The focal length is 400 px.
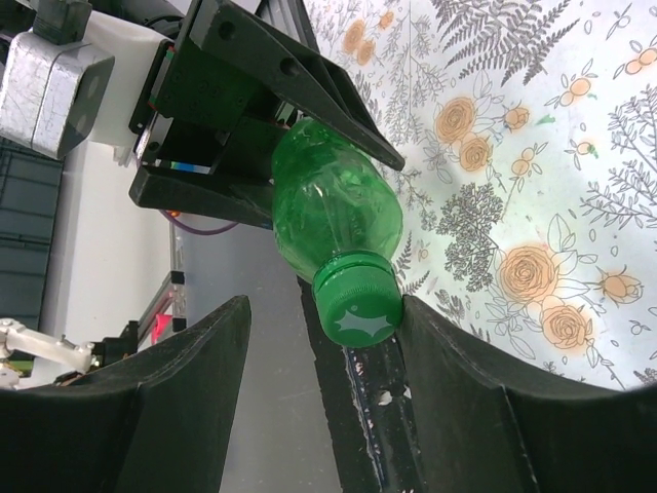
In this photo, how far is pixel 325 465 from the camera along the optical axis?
40.6 centimetres

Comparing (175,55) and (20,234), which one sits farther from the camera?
(20,234)

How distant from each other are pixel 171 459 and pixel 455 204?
0.296 m

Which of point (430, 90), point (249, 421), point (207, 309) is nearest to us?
point (430, 90)

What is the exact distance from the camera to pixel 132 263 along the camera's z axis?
2351mm

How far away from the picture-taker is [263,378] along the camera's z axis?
0.528 metres

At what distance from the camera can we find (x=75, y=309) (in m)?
2.096

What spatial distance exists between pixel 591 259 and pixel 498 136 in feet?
0.382

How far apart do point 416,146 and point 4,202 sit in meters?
2.533

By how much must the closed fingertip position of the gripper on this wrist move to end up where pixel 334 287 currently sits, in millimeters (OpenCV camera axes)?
(3, -7, -9)

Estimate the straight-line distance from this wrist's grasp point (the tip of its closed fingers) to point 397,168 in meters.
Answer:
0.107

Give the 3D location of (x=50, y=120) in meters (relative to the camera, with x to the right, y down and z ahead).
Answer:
(-0.105, -0.049, 0.150)

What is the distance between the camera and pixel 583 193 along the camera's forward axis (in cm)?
25.2

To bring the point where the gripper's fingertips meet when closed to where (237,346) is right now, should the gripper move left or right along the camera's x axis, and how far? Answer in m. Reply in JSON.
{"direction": "left", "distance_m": 0.028}

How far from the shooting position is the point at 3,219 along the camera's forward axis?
2095 millimetres

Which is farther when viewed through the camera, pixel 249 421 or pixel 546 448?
pixel 249 421

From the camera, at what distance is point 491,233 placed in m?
0.299

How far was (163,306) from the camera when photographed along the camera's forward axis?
897 mm

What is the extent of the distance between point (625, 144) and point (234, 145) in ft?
0.764

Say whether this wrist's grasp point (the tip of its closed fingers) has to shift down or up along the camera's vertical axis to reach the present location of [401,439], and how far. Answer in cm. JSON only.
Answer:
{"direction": "down", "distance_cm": 14.0}

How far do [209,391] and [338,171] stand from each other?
11.3 centimetres

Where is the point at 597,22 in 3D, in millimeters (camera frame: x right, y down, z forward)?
(176, -149, 260)

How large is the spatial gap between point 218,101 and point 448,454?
19.5 centimetres

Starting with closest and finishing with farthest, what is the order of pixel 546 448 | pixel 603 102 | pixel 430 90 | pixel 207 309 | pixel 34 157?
pixel 546 448, pixel 603 102, pixel 430 90, pixel 207 309, pixel 34 157

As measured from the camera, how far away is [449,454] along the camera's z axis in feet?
0.285

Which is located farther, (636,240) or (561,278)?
(561,278)

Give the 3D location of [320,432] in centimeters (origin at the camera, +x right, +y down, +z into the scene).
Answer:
(-0.8, 19.0, 41.9)
